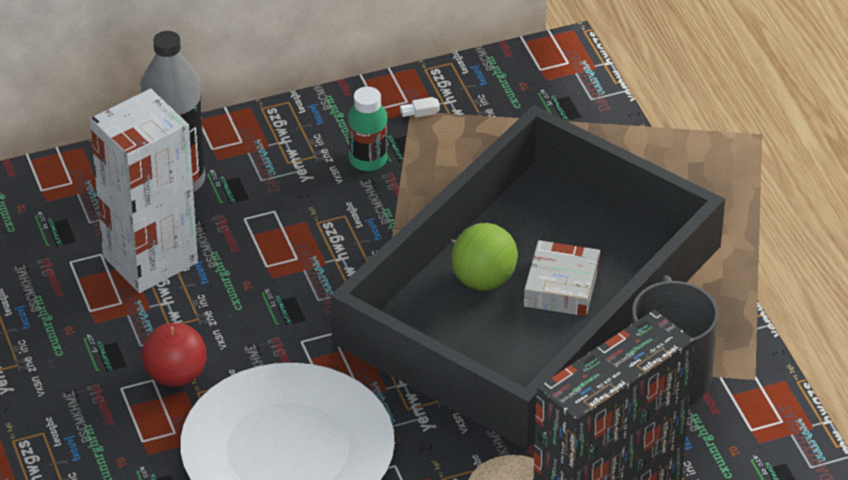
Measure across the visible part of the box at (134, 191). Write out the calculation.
True span ≈ 10.7 cm
Edges: (97, 195), (192, 186)
Span in the image = √((192 − 97)² + (195 − 186)²) = 95 px
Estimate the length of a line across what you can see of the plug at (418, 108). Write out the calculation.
True span ≈ 4.3 cm
Edges: (401, 111), (438, 105)
Span in the image = √((438 − 401)² + (111 − 105)²) = 37 px
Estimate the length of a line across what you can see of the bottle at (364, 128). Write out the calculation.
True span ≈ 4.2 cm
Edges: (349, 128), (386, 128)
Span in the image = 386 − 349 = 37 px
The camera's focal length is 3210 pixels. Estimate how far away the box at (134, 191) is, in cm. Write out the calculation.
Distance from the camera = focal length × true span ÷ span in the image = 3210 × 10.7 ÷ 95 = 361.5 cm
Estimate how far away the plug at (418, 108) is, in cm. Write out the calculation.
Distance from the camera = focal length × true span ÷ span in the image = 3210 × 4.3 ÷ 37 = 373.1 cm
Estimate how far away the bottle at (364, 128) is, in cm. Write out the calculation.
Distance from the camera = focal length × true span ÷ span in the image = 3210 × 4.2 ÷ 37 = 364.4 cm
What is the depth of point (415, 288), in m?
3.559
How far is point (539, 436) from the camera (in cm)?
318.9
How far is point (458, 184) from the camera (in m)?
3.574
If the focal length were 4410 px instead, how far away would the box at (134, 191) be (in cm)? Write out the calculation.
Distance from the camera = focal length × true span ÷ span in the image = 4410 × 10.7 ÷ 95 = 496.7 cm
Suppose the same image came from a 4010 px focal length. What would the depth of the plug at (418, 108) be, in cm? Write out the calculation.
Distance from the camera = focal length × true span ÷ span in the image = 4010 × 4.3 ÷ 37 = 466.0 cm
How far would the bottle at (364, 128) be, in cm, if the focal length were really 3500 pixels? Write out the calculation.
Distance from the camera = focal length × true span ÷ span in the image = 3500 × 4.2 ÷ 37 = 397.3 cm
